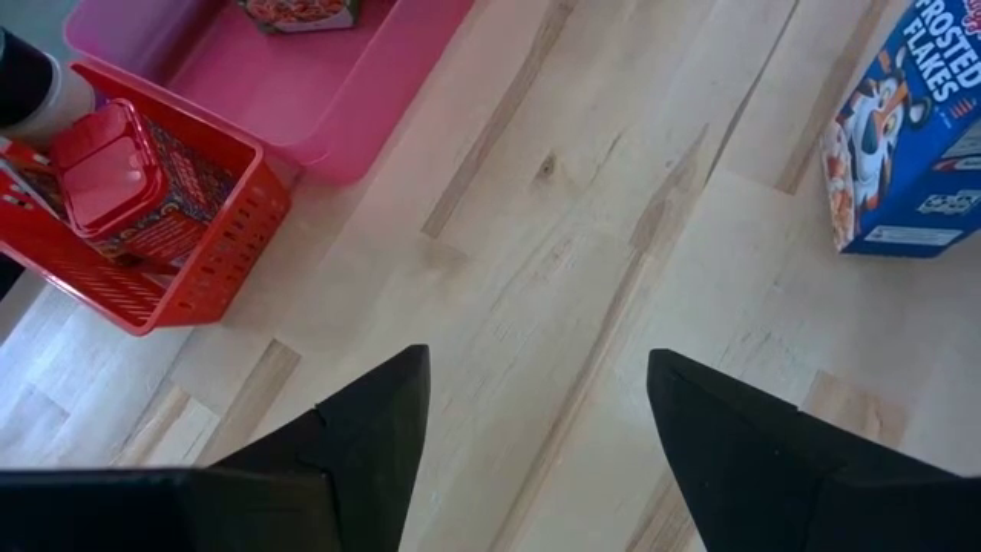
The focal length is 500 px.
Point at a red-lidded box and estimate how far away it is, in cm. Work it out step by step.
Position in the image: (112, 166)
Opposite edges: (91, 243), (167, 132)
Size in the image = sqrt((167 - 91)^2 + (243 - 132)^2) = 135 px
Real size ≈ 6.8 cm
Distance from the camera = focal length * real size / size in the image = 500 * 6.8 / 135 = 25.2 cm
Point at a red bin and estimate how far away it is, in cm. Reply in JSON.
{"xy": [242, 235], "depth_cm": 27.5}
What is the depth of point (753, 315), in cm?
25.3
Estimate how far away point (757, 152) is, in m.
0.274
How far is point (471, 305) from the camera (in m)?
0.276
